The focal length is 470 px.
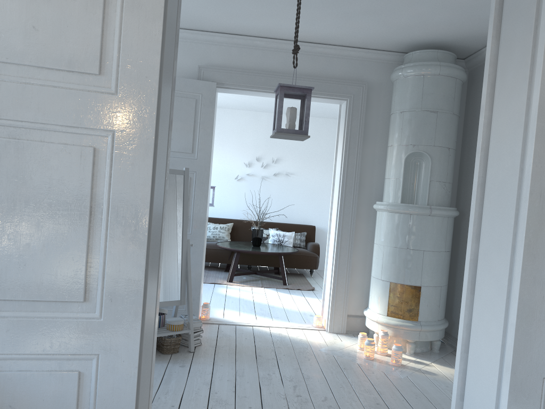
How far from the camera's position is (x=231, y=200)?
28.2 feet

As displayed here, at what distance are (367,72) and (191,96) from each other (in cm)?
175

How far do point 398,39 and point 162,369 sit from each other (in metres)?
3.42

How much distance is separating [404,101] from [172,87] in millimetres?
2955

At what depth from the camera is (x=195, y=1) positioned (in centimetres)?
377

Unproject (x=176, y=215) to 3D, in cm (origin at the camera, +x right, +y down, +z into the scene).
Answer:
(-79, 2, 389)

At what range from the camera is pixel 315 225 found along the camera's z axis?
8742 millimetres

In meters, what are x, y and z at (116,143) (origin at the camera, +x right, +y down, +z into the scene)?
(-0.49, -0.22, 1.50)

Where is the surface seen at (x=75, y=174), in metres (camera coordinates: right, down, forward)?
(-0.61, -0.12, 1.47)

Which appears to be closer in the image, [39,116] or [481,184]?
[39,116]

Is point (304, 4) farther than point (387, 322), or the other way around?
point (387, 322)

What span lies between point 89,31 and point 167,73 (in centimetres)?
31

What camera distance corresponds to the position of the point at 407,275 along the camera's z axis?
13.7ft

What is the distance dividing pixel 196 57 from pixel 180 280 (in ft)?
7.11

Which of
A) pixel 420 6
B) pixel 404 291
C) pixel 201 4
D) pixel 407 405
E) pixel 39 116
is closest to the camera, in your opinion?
pixel 39 116

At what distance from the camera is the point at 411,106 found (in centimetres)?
423

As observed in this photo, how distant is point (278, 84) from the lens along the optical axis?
2.94m

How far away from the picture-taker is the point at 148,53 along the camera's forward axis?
1504 mm

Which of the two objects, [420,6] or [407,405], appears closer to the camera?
[407,405]

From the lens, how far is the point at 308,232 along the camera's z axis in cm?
847

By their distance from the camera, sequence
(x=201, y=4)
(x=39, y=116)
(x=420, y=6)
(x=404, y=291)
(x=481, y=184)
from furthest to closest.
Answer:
(x=404, y=291) → (x=201, y=4) → (x=420, y=6) → (x=481, y=184) → (x=39, y=116)

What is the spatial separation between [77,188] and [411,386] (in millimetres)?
2926

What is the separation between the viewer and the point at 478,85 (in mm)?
4549
